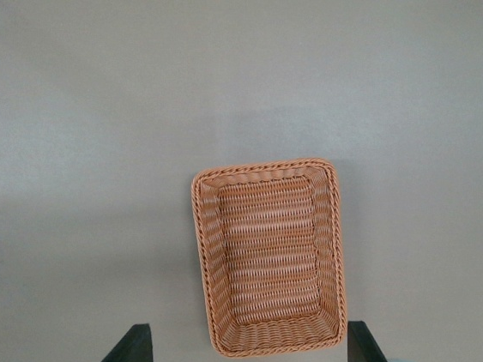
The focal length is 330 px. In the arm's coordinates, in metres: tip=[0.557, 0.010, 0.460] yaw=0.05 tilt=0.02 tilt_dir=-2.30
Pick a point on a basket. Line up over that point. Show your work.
Basket: at (208, 257)
Going straight down, the gripper lands at: (266, 208)
Error right in the image: about -0.102 m
Error up in the image: about -0.081 m
Image right, in the arm's axes = (cos(yaw), sin(yaw)) = (cos(0.05), sin(0.05)) = (0.999, 0.050)
Image up, in the arm's axes = (-sin(yaw), cos(yaw)) = (-0.050, 0.999)
Move = error right * image right + error up * image up = -0.102 * (0.999, 0.050) + (-0.081) * (-0.050, 0.999) = (-0.098, -0.086) m
New position = tip + move = (0.557, 0.010) + (-0.098, -0.086) = (0.459, -0.076) m
Distance to move = sqrt((-0.098)^2 + (-0.086)^2) = 0.130 m
Lined up to begin with (within 0.02 m)? 0.130 >= 0.02, so no
